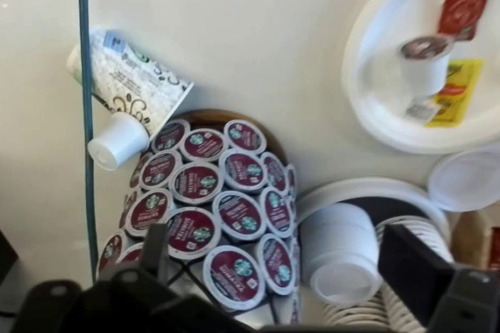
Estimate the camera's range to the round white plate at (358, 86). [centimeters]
42.3 centimeters
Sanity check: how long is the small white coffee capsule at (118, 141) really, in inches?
2.3 inches
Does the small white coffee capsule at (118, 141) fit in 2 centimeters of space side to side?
nope
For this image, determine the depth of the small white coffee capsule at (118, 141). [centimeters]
38.3 centimeters
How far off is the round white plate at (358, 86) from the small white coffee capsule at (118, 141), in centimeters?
26.0 centimeters
